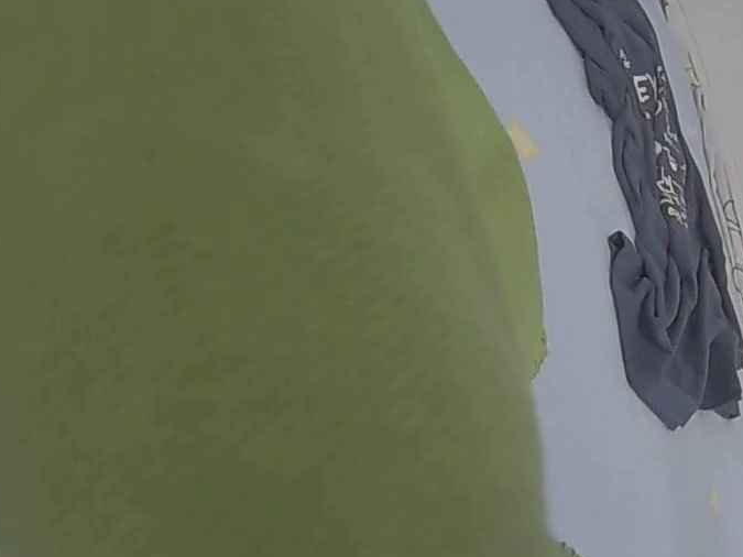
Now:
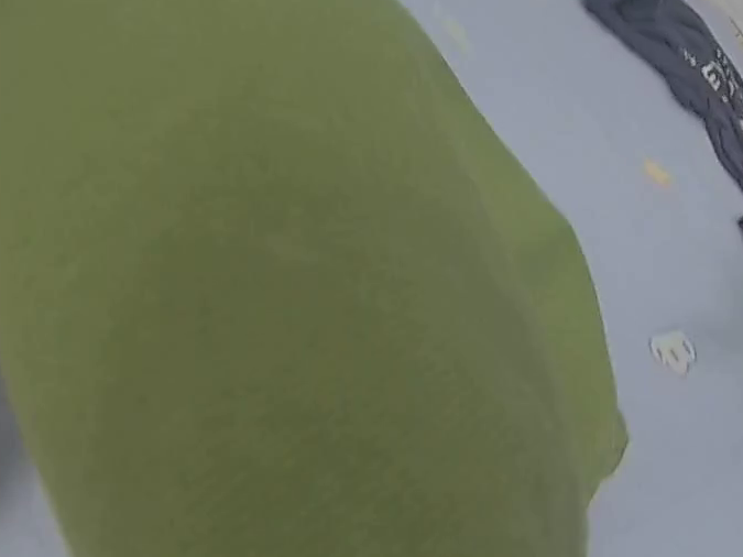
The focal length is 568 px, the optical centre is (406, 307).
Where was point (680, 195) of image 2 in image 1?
[545, 180]
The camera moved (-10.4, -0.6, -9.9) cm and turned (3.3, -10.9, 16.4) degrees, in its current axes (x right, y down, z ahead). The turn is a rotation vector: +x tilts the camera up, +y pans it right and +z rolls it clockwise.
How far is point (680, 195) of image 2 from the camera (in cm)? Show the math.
In image 1: (545, 180)
Lens distortion: too large to triangulate
Depth by eye: about 50.2 cm
